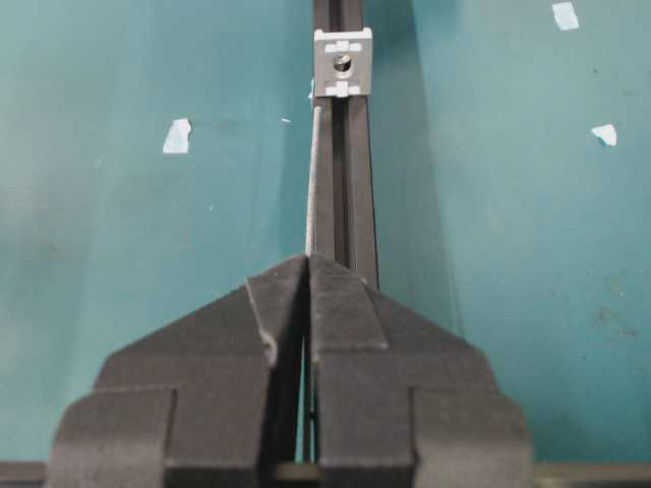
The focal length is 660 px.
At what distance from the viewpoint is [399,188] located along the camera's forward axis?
0.263 meters

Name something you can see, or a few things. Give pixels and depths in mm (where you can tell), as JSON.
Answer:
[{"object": "wire", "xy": [312, 178]}, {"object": "fitting", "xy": [343, 62], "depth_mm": 229}, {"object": "rail", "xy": [351, 203], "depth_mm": 215}]

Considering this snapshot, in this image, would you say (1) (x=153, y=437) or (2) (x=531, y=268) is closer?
(1) (x=153, y=437)

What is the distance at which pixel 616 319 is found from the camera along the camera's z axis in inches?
9.11

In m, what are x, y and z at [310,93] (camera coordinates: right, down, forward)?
(-0.005, -0.071, 0.290)

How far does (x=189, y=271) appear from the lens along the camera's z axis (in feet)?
0.806

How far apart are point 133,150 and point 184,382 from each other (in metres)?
0.217

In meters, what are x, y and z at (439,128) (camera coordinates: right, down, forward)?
(0.050, -0.053, 0.278)

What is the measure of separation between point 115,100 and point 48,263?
0.274 ft

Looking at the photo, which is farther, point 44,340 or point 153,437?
point 44,340

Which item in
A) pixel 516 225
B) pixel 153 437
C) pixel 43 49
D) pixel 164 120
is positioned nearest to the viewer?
pixel 153 437

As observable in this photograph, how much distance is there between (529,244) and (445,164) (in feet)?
0.156

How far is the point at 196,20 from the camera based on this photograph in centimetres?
31.6

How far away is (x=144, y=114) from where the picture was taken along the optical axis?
28.6 centimetres

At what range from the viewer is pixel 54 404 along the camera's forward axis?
22.1 centimetres

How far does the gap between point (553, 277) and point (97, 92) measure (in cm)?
20.8

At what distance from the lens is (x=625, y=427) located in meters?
0.212

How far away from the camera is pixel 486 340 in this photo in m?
0.229
